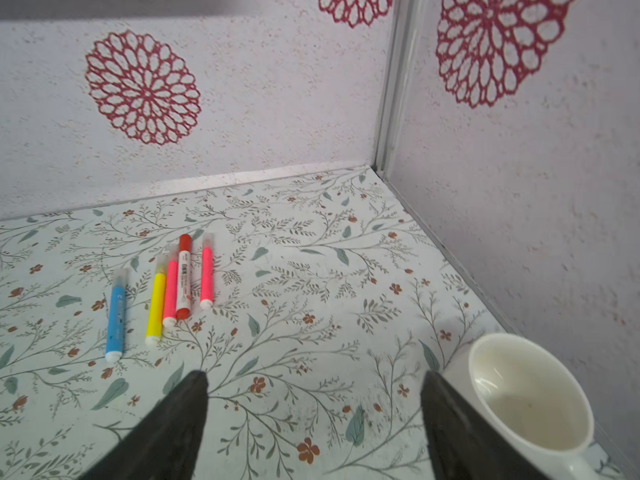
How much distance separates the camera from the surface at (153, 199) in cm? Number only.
51.3

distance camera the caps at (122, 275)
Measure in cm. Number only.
38.5

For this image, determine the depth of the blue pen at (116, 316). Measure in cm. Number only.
32.6

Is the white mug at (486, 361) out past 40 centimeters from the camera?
nope

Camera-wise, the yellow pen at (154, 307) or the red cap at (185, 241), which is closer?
yellow pen

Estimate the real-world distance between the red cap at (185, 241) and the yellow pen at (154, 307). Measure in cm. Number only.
11.2

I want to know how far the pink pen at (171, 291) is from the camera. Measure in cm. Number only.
35.1

